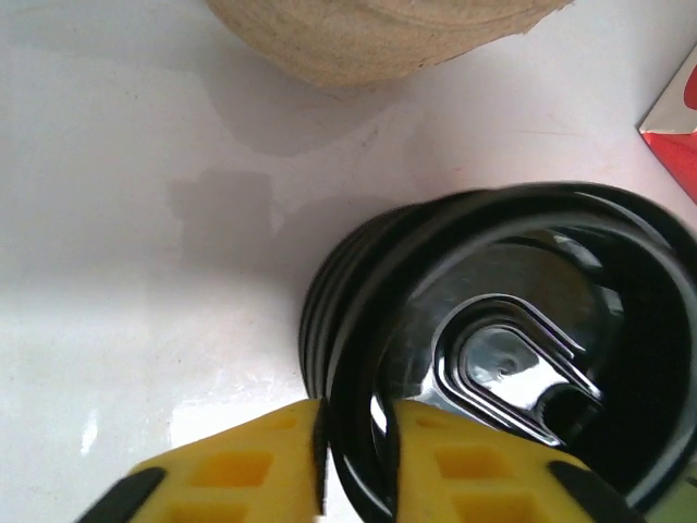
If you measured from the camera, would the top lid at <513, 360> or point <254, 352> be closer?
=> The top lid at <513, 360> is closest.
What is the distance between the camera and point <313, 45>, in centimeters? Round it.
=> 8 centimeters from the camera.
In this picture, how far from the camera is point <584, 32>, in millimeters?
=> Point <584, 32> sits about 165 millimeters away.
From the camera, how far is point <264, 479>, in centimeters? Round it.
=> Around 6 centimeters.
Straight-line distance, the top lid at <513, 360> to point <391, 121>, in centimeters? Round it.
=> ~9 centimeters
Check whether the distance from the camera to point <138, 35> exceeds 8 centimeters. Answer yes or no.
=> yes
